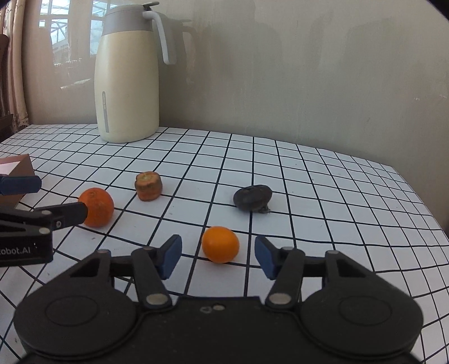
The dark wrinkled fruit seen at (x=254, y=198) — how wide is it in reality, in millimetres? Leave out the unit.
28
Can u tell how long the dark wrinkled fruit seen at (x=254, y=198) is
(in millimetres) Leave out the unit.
40
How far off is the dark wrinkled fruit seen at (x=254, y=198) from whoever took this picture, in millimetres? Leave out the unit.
220
